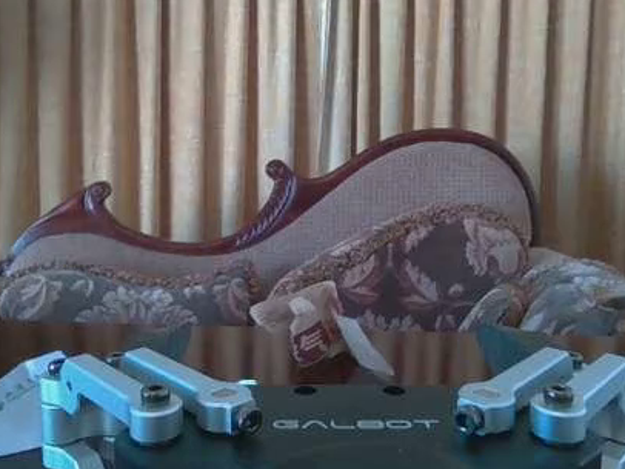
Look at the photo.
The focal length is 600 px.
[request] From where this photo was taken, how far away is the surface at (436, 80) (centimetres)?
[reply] 237.6 cm.
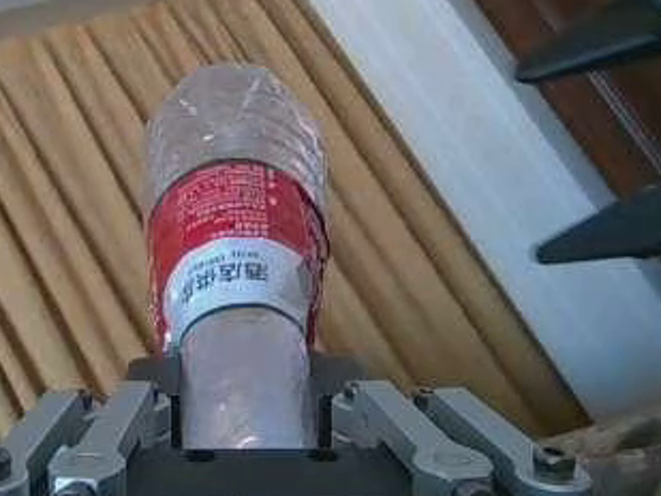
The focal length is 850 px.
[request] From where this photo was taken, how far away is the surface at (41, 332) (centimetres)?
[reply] 223.0 cm.
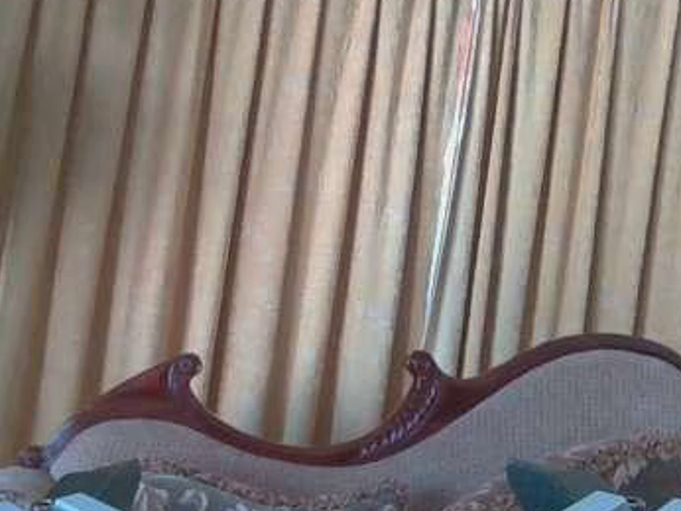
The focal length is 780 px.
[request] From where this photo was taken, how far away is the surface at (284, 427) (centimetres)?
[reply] 235.7 cm.
